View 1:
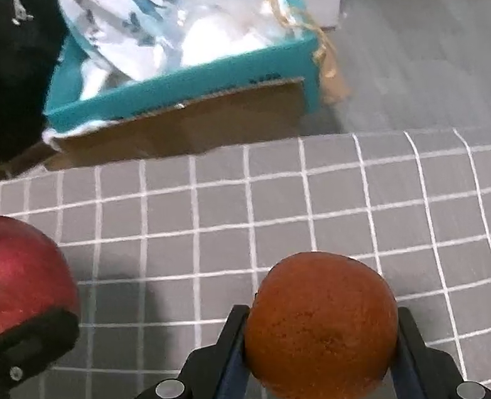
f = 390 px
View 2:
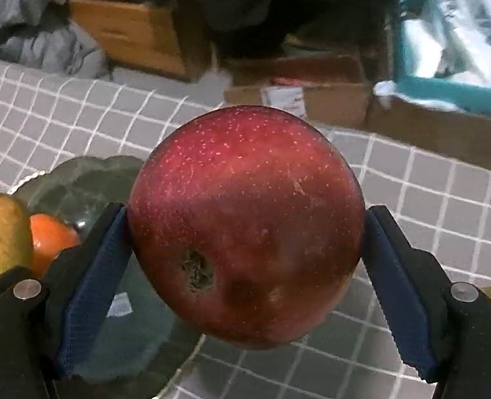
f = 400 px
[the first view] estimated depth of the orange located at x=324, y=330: 3.4 inches
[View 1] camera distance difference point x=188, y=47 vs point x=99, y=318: 8.0 inches
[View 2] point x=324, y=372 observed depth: 10.6 inches
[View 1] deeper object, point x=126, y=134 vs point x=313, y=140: point x=126, y=134
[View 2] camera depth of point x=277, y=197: 3.9 inches
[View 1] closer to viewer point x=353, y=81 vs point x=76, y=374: point x=76, y=374
